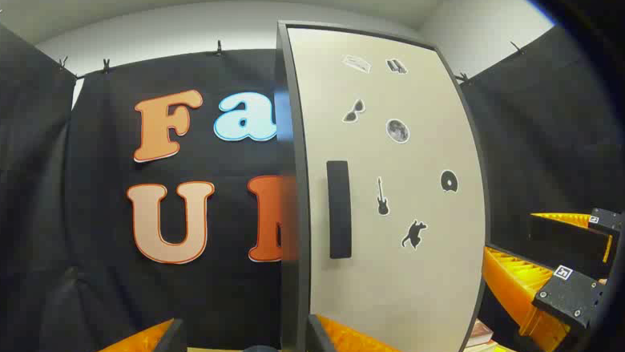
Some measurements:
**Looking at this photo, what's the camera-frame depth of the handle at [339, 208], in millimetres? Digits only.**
349

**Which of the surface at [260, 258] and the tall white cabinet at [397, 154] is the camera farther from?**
surface at [260, 258]

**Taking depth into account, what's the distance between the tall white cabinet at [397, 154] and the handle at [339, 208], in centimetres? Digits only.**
15.8

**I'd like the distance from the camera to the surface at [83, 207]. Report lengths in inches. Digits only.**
25.8

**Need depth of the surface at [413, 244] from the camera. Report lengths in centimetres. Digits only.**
39.1

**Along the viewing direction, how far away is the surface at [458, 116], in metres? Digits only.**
0.478

